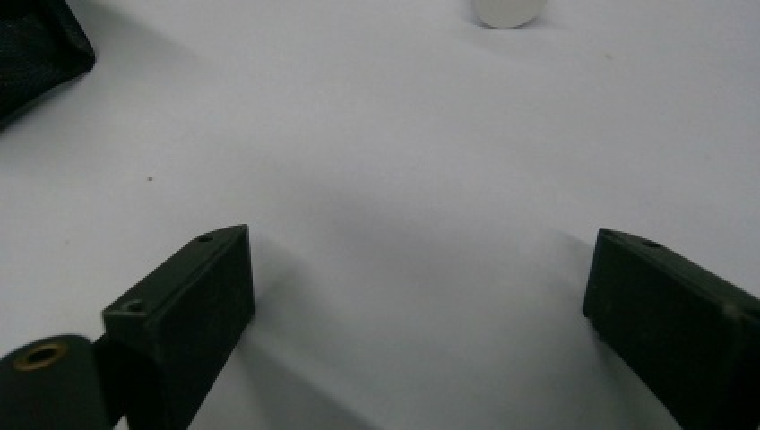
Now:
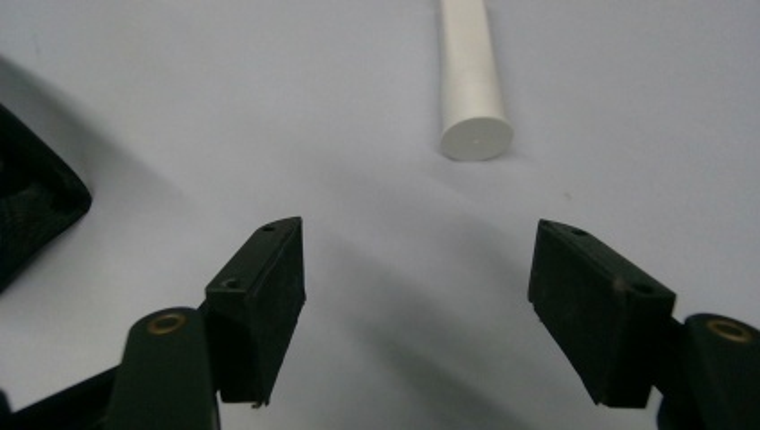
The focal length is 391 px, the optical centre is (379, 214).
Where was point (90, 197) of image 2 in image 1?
[94, 58]
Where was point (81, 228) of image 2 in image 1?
[83, 86]
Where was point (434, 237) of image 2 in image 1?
[471, 91]
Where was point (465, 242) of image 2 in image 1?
[504, 95]
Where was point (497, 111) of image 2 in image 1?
out of view
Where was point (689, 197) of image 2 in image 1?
[737, 57]
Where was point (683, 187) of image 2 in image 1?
[730, 49]
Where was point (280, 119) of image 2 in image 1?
out of view
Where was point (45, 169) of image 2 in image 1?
[47, 2]
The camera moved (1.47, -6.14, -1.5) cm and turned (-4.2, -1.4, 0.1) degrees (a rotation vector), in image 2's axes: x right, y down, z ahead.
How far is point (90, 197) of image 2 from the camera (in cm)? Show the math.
Same point in image 1: (94, 58)
Lens distortion: small
With the camera's turn undone = (94, 58) rotated by (4.2, 1.4, -0.1) degrees = (99, 27)
Disparity in y = 27 − 197 = -170 px
Pixels from centre = 27 − 214 = -187 px
Depth = (focal length × move down − pixels from centre × move ahead) / disparity = (391 × (-6.14) − (-187) × (-1.5)) / (-170) = (-2400.74 − 280.5) / (-170) = -2681.24 / (-170) = 15.8 cm
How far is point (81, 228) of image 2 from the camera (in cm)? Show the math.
Same point in image 1: (83, 86)
Lens distortion: small
With the camera's turn undone = (83, 86) rotated by (4.2, 1.4, -0.1) degrees = (90, 57)
Disparity in y = 57 − 228 = -171 px
Pixels from centre = 57 − 214 = -157 px
Depth = (focal length × move down − pixels from centre × move ahead) / disparity = (391 × (-6.14) − (-157) × (-1.5)) / (-171) = (-2400.74 − 235.5) / (-171) = -2636.24 / (-171) = 15.4 cm
